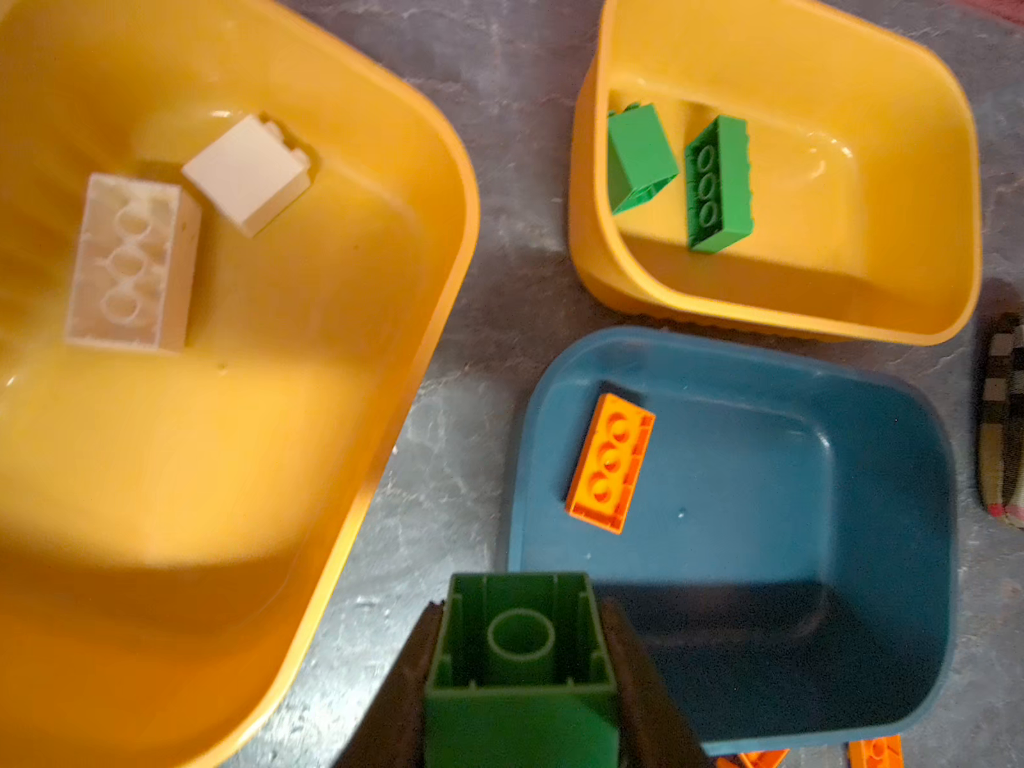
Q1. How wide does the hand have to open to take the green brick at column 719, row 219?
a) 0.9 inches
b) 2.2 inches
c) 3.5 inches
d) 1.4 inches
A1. d

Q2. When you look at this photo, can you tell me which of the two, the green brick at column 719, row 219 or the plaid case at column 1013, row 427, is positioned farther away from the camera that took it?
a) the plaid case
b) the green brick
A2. a

